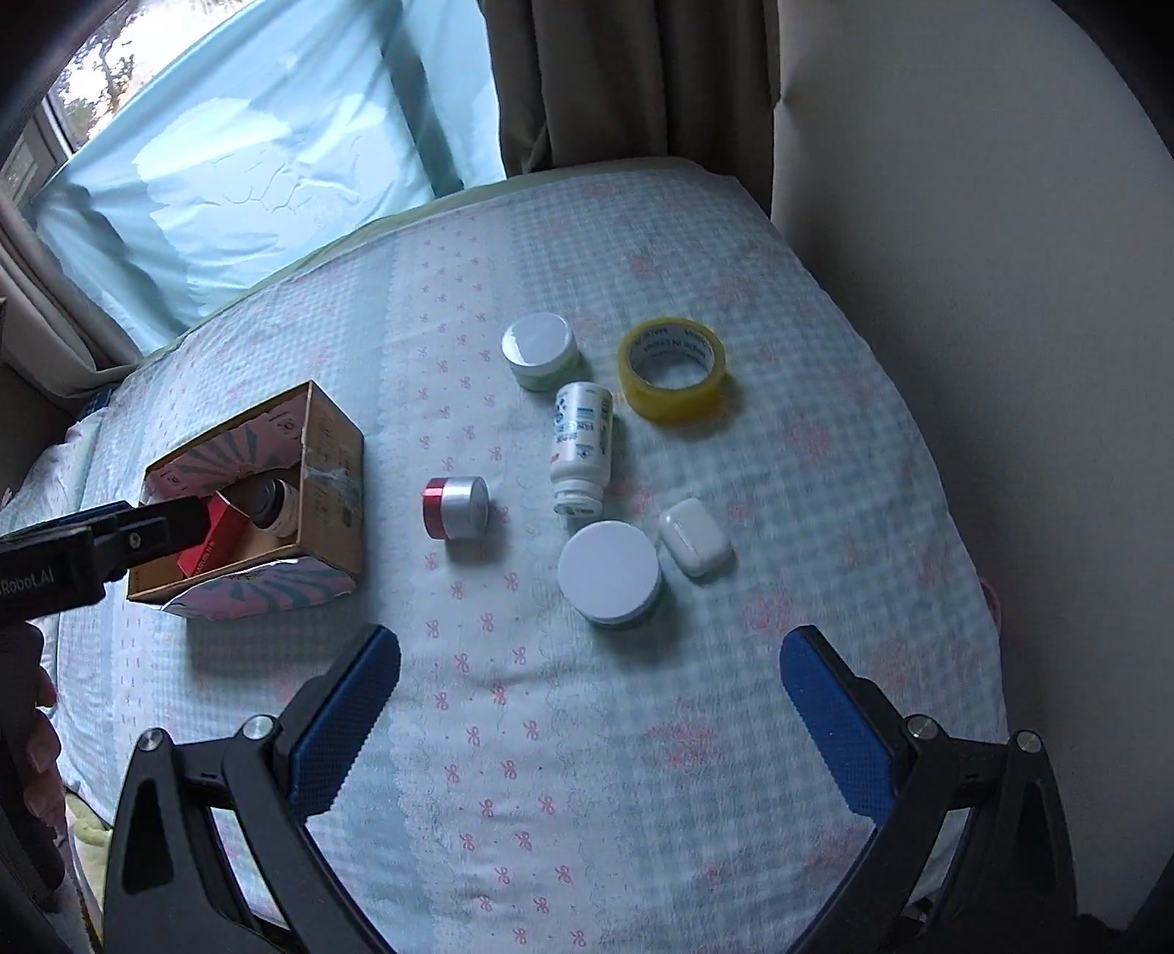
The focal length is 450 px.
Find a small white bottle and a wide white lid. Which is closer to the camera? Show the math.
Small white bottle: at (580, 459), depth ≈ 34.1 cm
Wide white lid: at (609, 568), depth ≈ 29.9 cm
Depths: 29.9 < 34.1
Answer: wide white lid
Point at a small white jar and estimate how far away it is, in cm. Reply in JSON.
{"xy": [540, 349], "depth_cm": 39.6}
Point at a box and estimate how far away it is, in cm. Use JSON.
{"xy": [266, 584], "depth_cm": 32.3}
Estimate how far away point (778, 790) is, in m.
0.254
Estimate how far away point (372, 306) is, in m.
0.524
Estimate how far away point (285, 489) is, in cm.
38.3
